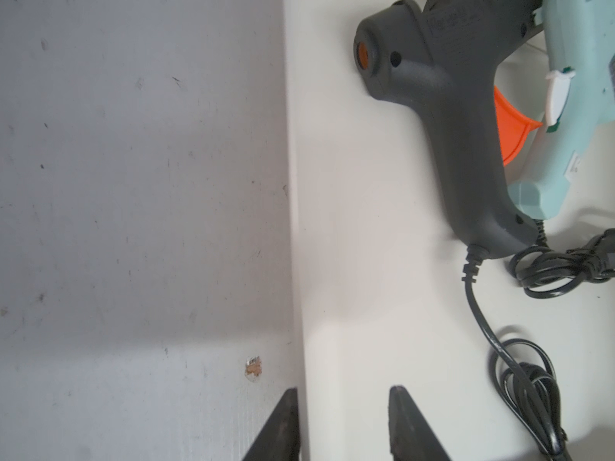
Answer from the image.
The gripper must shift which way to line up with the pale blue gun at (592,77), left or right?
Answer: right
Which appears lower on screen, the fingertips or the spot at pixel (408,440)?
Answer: the spot at pixel (408,440)
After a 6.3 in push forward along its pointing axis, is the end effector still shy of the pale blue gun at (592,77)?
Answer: no
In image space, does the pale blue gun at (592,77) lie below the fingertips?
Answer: no
